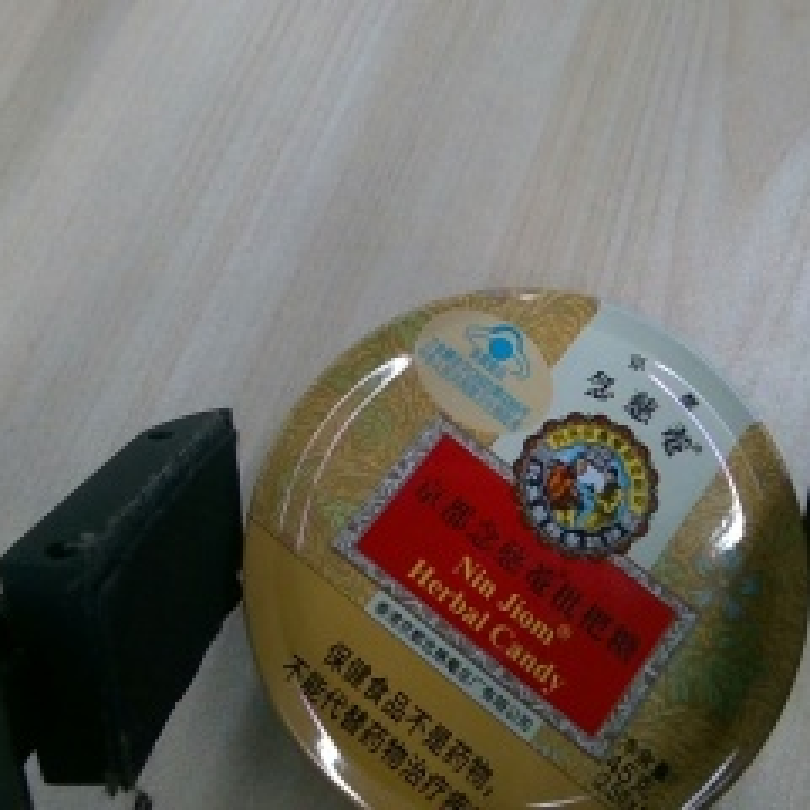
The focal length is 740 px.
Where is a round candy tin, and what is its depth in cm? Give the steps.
Pixel: (524, 548)
Endpoints: (248, 550), (804, 550)
Apparent size = 804 − 248 = 556 px
Physical size ≈ 6.9 cm
Distance from the camera = focal length × physical size / apparent size = 740 × 6.9 / 556 = 9.2 cm
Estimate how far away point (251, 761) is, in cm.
10.6
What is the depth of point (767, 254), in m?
0.127
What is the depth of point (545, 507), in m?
0.092
